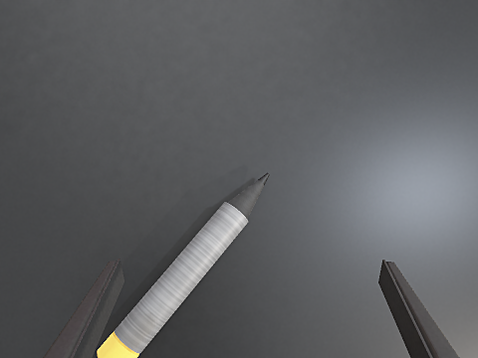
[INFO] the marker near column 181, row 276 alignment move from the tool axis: 1.3 inches to the left / 1.8 inches down.
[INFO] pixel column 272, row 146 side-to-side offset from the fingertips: 0.5 inches to the right.
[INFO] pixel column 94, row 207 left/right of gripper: Left.
